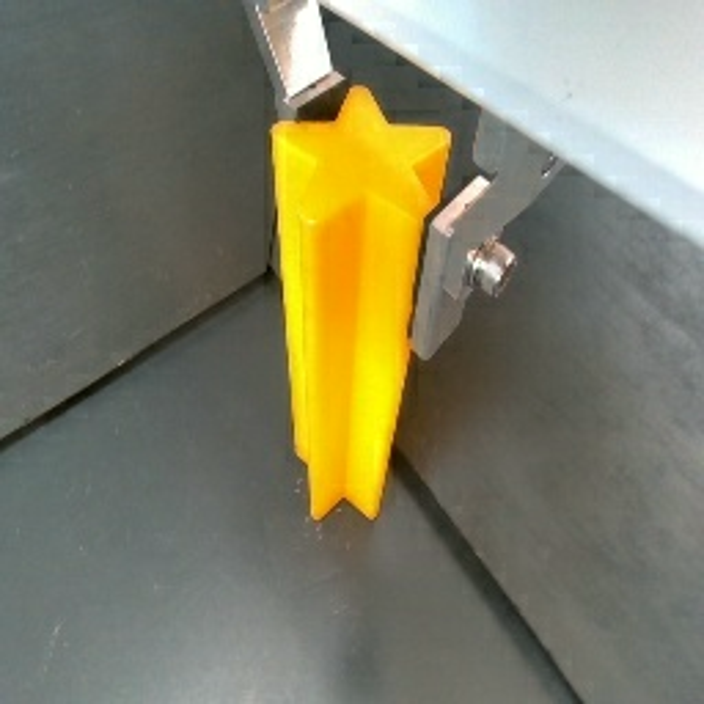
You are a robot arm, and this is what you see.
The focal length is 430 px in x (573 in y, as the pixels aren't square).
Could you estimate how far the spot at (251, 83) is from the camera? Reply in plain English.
11.2 inches, roughly.
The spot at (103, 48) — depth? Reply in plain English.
Roughly 9.6 inches from the viewpoint.
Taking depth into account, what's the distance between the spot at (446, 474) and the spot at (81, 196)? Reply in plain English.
~9.2 inches
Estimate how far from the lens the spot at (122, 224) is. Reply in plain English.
The camera is 10.0 inches from the spot at (122, 224).
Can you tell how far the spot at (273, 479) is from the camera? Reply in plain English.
Roughly 9.4 inches.
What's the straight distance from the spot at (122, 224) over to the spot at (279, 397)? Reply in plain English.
It's about 4.8 inches.
